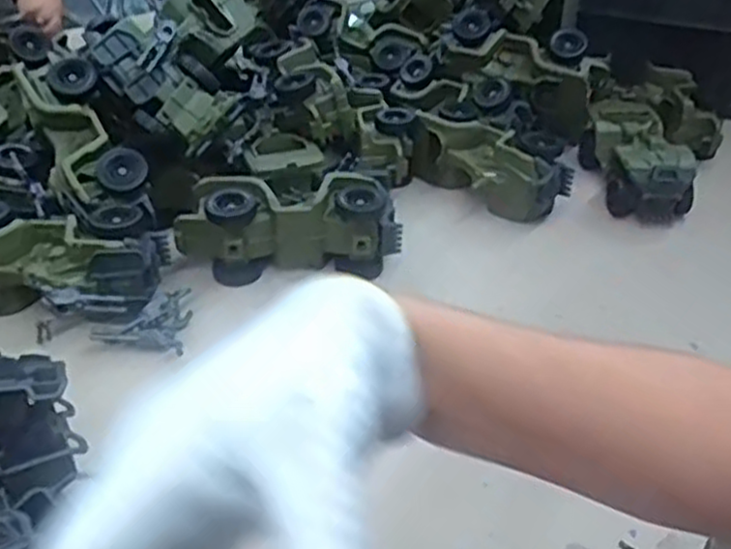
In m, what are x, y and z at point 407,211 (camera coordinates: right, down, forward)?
(0.043, -0.065, 0.776)

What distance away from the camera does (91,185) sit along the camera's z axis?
0.657 metres

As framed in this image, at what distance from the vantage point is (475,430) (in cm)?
28.4

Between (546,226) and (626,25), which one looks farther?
(626,25)

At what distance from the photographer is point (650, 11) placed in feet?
3.416

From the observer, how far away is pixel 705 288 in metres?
0.796

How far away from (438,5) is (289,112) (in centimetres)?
32.4

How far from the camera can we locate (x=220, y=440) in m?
0.211

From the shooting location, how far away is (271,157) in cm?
75.5

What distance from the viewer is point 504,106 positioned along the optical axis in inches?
33.61

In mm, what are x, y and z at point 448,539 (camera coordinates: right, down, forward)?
(49, 159, 449)

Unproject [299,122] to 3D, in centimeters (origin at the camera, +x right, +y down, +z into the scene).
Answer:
(-7.0, -16.0, 78.9)

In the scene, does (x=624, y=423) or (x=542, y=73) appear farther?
(x=542, y=73)

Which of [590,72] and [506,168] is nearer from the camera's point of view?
[506,168]

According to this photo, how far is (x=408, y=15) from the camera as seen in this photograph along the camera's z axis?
1.004 meters

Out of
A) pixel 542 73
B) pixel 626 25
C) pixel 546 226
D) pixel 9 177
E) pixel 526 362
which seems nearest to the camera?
pixel 526 362

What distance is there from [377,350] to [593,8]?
0.956m

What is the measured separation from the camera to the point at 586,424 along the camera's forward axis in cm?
28.1

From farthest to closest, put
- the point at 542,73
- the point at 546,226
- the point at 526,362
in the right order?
the point at 542,73 → the point at 546,226 → the point at 526,362

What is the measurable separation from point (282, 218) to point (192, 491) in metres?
0.479

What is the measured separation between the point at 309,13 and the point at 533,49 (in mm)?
301

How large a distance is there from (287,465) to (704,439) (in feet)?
0.553

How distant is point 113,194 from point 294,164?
0.173 m
